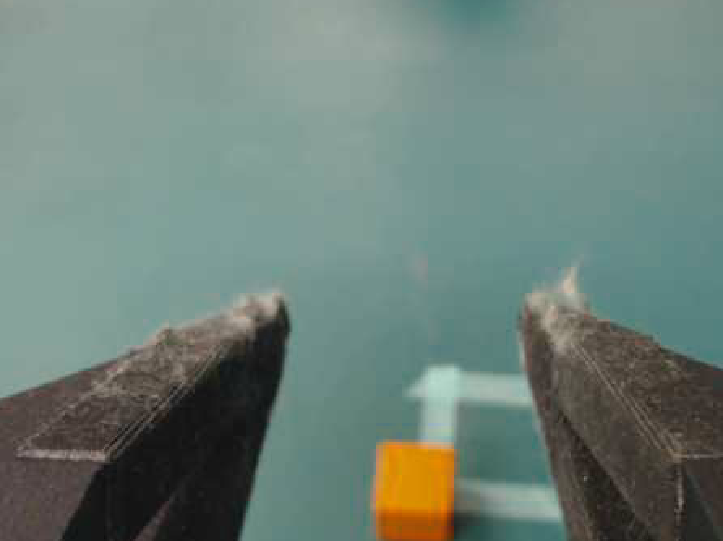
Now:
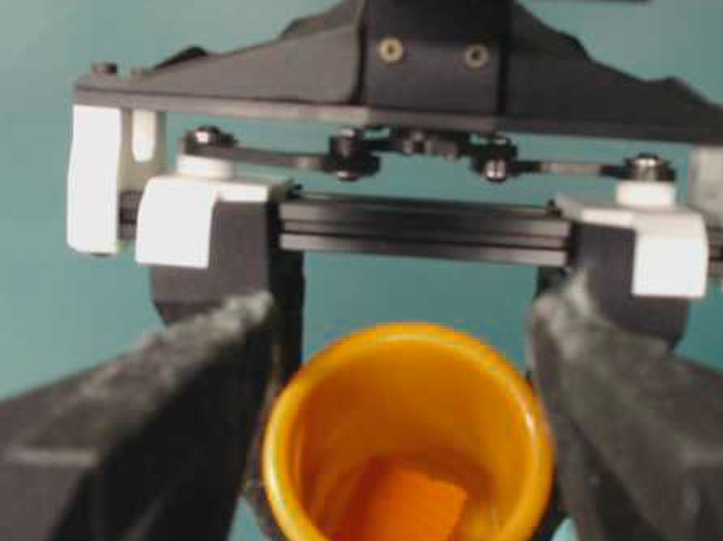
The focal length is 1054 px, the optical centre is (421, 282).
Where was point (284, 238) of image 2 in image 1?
moved
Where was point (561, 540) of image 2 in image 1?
hidden
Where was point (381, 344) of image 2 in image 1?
moved
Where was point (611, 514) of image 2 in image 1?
on the gripper
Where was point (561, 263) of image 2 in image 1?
moved
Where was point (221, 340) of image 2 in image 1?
on the gripper
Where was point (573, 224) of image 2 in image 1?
moved
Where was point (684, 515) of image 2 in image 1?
on the gripper
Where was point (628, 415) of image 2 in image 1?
on the gripper
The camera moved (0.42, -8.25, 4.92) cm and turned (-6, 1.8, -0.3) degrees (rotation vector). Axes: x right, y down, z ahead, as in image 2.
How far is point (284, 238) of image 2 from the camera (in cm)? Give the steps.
In image 1: it moved, so can't triangulate
Depth by eye: about 16.8 cm
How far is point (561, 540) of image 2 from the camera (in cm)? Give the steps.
In image 1: hidden, so can't triangulate
Depth by eye: about 35.5 cm
